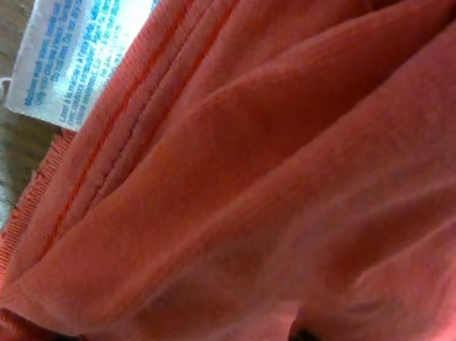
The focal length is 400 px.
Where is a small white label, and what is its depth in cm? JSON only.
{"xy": [87, 21], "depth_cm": 7.0}
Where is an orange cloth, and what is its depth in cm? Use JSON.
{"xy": [312, 173], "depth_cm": 7.2}
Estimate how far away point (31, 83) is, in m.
0.075
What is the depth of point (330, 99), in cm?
7.2
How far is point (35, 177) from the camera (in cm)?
8.2
